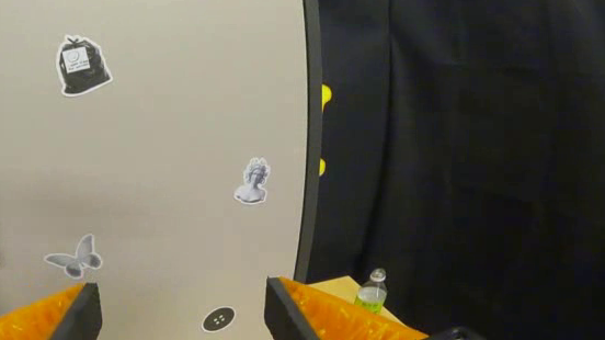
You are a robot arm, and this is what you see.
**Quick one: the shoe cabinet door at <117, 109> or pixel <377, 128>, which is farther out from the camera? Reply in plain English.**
The farther one is pixel <377, 128>.

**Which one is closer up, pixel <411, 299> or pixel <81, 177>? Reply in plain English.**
It looks like pixel <81, 177> is nearer.

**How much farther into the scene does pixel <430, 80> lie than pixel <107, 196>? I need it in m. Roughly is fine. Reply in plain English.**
Something like 0.70 meters.

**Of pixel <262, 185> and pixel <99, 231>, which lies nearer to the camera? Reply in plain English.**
Pixel <99, 231> is in front.

